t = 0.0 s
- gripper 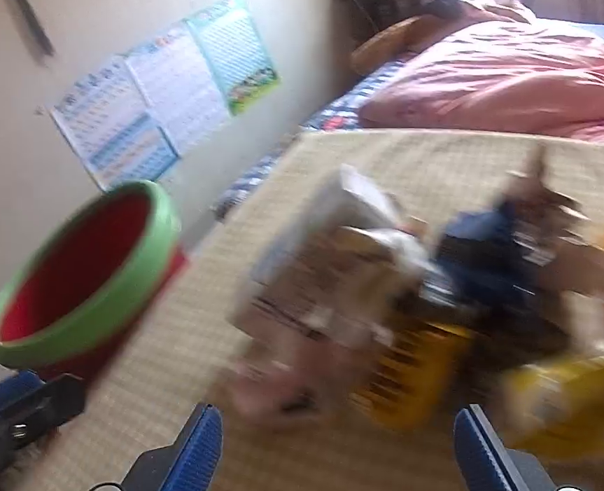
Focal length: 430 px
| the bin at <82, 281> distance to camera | 0.492 m |
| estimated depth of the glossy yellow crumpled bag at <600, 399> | 0.131 m |
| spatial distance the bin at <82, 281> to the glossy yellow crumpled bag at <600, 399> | 0.533 m |
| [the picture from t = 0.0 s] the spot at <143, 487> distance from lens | 0.074 m |
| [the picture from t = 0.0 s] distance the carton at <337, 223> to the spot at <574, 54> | 1.087 m |
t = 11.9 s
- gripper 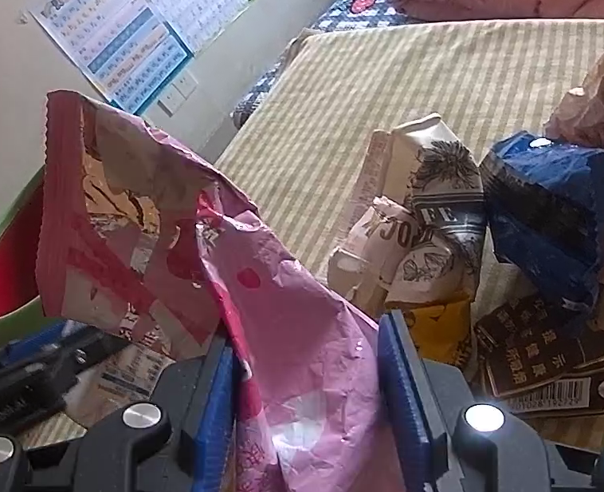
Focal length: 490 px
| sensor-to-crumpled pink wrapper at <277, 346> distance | 0.112 m |
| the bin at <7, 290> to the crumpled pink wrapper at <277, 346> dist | 0.448 m |
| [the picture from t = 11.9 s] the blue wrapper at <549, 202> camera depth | 0.144 m |
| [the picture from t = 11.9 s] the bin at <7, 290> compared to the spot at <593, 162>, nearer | the spot at <593, 162> |
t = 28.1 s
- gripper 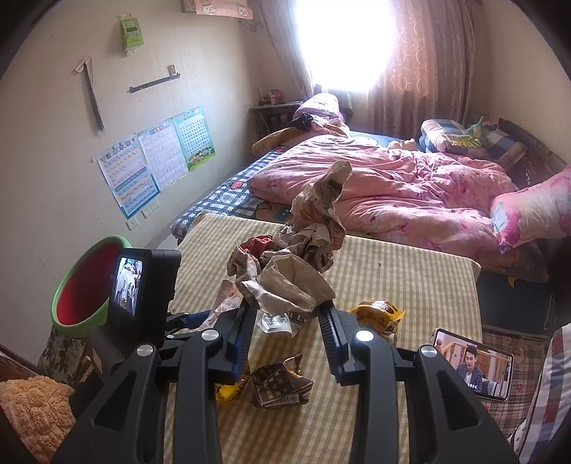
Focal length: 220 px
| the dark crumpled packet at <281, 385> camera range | 0.174 m |
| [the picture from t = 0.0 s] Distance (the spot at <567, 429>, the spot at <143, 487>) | 0.153 m |
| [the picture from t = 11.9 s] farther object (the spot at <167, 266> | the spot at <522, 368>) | the spot at <522, 368> |
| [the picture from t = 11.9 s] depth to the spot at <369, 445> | 0.100 m |
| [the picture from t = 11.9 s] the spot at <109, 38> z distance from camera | 1.518 m |
